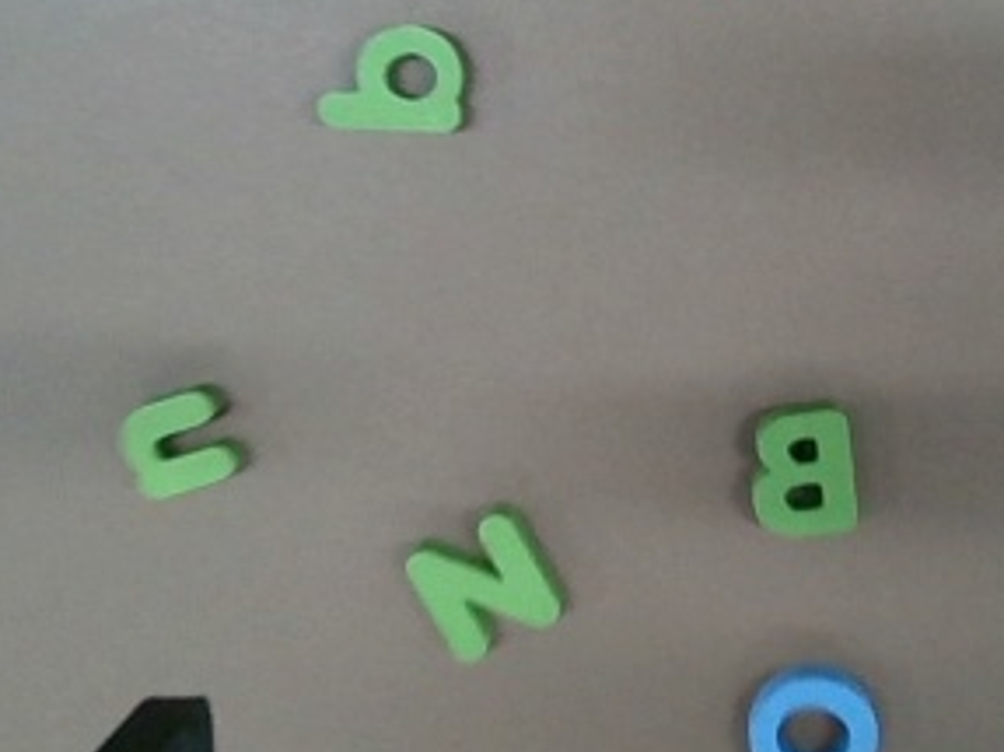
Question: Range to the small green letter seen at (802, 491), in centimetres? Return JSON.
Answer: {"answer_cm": 33.7}

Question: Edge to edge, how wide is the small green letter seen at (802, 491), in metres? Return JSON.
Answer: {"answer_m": 0.024}

